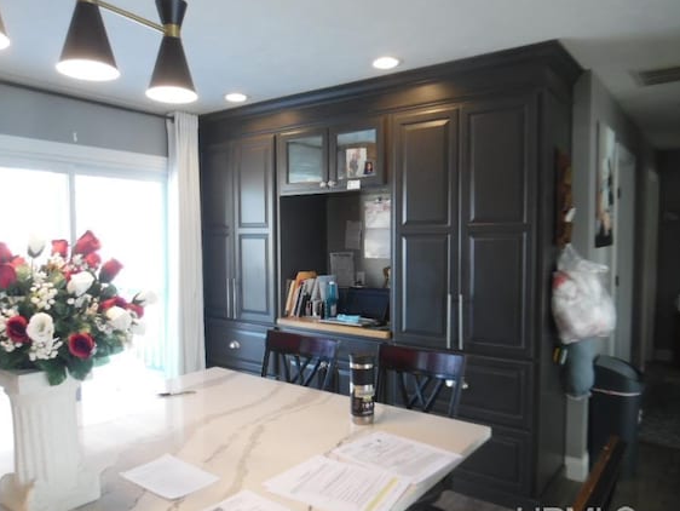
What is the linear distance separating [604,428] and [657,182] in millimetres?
3810

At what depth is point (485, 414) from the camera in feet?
9.03

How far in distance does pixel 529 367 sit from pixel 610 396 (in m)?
0.78

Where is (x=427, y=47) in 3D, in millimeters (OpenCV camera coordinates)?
(437, -1032, 2605)

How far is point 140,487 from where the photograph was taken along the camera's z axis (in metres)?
1.29

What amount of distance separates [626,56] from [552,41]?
0.54m

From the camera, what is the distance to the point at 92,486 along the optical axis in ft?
4.03

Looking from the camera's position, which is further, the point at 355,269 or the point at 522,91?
the point at 355,269

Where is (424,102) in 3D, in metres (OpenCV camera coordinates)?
(0.47, -0.86, 2.95)

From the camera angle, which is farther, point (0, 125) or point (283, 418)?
point (0, 125)

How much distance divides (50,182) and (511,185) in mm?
2825

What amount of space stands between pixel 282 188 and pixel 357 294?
0.91 m

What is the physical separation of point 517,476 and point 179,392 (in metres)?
1.79

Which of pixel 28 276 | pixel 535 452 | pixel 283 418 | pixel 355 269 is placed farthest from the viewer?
pixel 355 269

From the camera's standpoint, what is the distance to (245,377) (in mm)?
2319

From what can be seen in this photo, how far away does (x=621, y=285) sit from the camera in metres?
4.45

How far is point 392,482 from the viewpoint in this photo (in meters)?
1.29

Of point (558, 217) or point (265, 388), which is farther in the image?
point (558, 217)

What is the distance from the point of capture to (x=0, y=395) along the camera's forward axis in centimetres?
310

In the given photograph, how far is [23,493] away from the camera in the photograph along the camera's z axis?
3.78 ft

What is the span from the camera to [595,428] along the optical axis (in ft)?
10.1

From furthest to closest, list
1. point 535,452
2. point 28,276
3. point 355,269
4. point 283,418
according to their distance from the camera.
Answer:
point 355,269 → point 535,452 → point 283,418 → point 28,276

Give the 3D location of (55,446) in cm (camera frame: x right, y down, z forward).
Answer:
(-66, 44, 118)
